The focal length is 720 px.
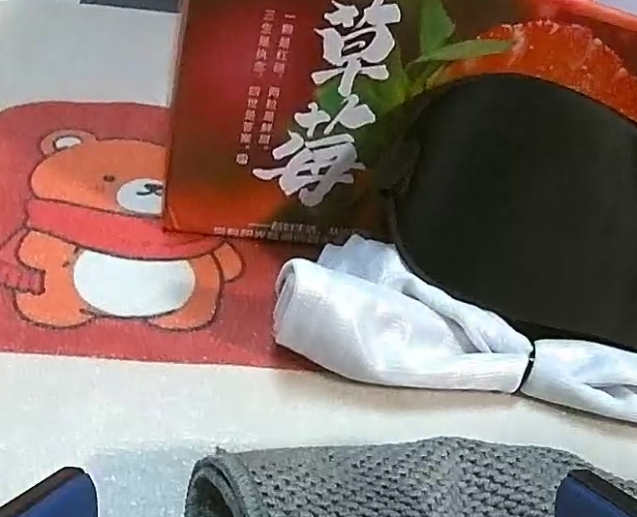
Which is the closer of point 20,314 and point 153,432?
point 153,432

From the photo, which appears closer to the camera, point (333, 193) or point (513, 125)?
point (513, 125)

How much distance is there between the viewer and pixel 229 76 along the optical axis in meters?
0.256

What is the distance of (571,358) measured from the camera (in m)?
0.262

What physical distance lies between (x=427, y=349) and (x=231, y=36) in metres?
0.129

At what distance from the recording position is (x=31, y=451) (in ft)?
0.667

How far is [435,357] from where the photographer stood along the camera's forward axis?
0.822ft

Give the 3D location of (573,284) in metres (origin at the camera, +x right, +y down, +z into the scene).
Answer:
(0.097, 0.009, 0.266)

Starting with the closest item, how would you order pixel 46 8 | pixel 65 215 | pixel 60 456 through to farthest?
pixel 60 456, pixel 65 215, pixel 46 8

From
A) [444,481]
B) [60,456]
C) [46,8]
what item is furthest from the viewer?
[46,8]

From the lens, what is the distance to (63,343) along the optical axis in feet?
0.788

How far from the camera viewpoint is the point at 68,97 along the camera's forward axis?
374 millimetres

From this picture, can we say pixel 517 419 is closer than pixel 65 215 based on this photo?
Yes

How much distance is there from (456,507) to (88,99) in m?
0.299

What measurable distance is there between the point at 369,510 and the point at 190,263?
0.149 meters

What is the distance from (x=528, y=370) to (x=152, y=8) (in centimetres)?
38.5

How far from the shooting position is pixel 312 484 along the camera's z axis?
16.6 centimetres

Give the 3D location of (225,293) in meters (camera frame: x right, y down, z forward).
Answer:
(-0.036, 0.013, 0.279)

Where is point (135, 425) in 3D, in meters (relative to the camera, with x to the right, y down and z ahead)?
(-0.058, 0.052, 0.221)

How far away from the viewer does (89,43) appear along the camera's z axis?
0.434 metres

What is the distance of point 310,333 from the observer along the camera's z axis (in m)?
0.235

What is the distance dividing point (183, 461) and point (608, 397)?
15.9 centimetres

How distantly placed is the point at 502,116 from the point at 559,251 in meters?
0.055
